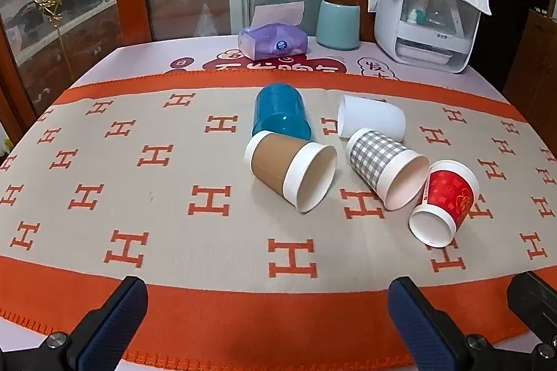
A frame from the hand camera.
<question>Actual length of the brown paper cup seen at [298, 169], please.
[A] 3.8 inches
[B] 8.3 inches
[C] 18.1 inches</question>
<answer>[A] 3.8 inches</answer>
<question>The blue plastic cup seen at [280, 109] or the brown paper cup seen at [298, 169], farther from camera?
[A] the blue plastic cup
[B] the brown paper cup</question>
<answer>[A] the blue plastic cup</answer>
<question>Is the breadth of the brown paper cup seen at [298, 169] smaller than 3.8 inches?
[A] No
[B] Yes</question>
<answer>[B] Yes</answer>
